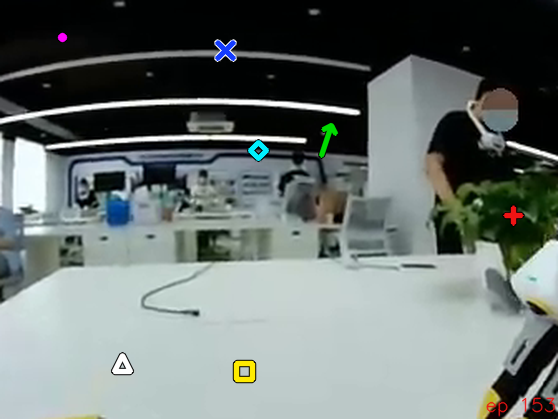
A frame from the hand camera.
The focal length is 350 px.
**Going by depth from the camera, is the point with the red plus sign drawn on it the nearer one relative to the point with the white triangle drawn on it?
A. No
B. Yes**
A.

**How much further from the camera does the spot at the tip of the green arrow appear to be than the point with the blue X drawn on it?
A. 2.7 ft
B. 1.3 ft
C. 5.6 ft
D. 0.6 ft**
C.

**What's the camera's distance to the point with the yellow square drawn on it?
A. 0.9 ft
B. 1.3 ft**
B.

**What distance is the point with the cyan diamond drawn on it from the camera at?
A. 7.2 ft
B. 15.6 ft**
B.

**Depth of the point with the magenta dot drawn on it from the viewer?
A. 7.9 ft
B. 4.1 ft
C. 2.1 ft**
A.

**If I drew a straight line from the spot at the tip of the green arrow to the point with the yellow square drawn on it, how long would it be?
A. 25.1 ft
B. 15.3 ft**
B.

